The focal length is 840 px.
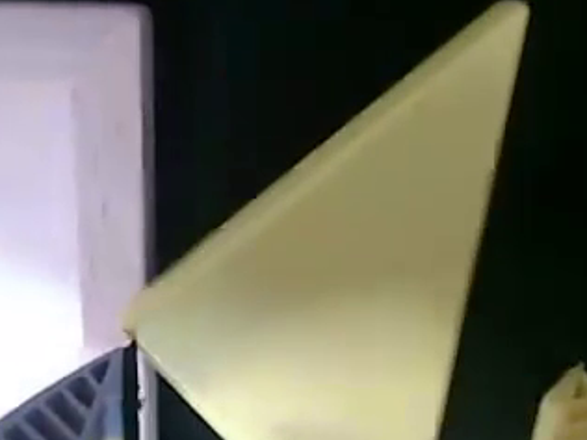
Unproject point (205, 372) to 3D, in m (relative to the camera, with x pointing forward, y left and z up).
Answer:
(0.131, 0.014, -0.024)

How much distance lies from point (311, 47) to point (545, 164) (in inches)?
1.50

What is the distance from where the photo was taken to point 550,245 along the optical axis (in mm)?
134

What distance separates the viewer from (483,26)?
123 mm

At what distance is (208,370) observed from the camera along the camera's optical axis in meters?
0.131

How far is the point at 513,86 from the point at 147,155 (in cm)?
5.4

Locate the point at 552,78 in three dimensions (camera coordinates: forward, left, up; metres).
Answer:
(0.127, -0.036, 0.020)

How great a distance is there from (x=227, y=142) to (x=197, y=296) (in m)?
0.024

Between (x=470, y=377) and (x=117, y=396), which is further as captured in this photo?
(x=470, y=377)

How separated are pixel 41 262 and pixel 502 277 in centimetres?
7.2

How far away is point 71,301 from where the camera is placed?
13.4 cm

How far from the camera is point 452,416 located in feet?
0.467

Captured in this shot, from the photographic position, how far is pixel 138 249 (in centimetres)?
13.0

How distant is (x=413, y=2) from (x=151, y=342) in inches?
2.49

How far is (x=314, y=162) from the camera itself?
0.419ft

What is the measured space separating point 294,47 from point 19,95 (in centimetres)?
4.2

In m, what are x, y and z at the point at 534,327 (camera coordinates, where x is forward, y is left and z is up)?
(0.138, -0.037, -0.017)

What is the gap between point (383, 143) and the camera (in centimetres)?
12.4

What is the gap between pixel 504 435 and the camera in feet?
0.469

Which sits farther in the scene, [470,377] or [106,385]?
[470,377]
